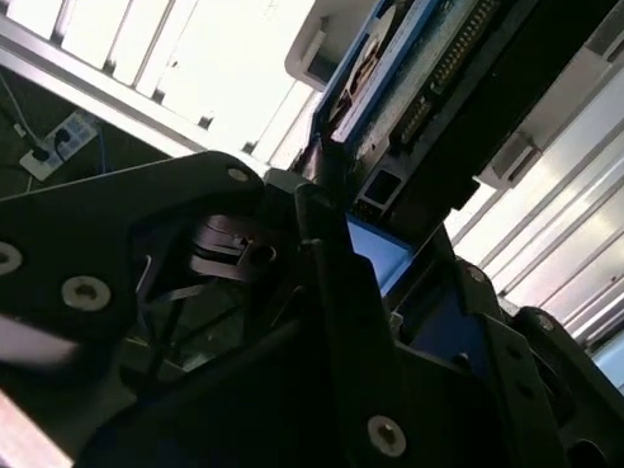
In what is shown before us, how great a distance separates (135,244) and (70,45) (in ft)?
1.15

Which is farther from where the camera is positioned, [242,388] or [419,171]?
[419,171]

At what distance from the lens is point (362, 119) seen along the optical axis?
154 millimetres

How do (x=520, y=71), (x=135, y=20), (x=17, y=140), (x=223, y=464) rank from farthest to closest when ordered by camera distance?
(x=17, y=140)
(x=135, y=20)
(x=520, y=71)
(x=223, y=464)

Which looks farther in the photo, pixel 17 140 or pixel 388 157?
pixel 17 140

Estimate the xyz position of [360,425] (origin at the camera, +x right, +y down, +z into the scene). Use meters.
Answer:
(0.007, 0.025, 0.067)

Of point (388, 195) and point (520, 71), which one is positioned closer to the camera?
point (520, 71)

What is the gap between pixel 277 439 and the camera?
6.9cm

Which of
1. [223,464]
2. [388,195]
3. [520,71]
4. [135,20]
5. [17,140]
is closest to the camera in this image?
[223,464]

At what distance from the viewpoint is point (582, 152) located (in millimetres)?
398

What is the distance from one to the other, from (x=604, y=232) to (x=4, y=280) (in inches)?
18.92

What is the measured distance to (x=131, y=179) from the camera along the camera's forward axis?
3.80 inches

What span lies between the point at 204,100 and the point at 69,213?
0.33 m

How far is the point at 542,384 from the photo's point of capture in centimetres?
9.1

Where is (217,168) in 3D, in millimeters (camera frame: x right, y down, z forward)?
(-21, -14, 111)

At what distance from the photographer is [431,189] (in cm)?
12.4

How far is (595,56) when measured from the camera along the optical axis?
1.138 feet

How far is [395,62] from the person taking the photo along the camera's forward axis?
0.14 meters

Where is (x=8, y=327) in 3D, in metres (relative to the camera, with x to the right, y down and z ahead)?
(-0.038, 0.012, 0.065)

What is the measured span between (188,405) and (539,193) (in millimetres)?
416

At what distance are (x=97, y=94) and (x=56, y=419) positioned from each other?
0.38m

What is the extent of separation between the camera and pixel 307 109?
15.42 inches

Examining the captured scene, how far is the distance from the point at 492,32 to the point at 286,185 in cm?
5.9
